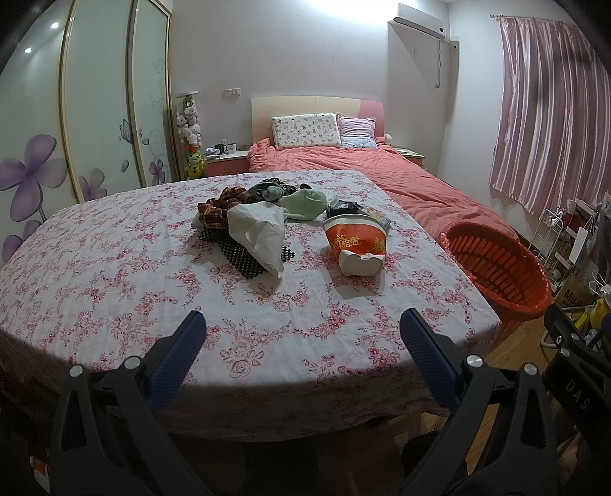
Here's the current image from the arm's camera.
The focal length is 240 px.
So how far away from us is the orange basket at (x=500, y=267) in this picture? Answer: Roughly 0.414m.
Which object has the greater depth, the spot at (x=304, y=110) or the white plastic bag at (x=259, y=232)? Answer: That would be the spot at (x=304, y=110).
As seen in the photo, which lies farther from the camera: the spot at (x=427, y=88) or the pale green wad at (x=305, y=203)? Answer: It's the spot at (x=427, y=88).
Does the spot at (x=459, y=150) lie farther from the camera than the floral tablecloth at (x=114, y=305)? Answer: yes
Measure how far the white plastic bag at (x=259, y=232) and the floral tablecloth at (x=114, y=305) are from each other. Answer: I'd say 0.217m.
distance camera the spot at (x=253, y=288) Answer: The spot at (x=253, y=288) sits about 0.262m away.
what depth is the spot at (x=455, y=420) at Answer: It's about 0.040m away.
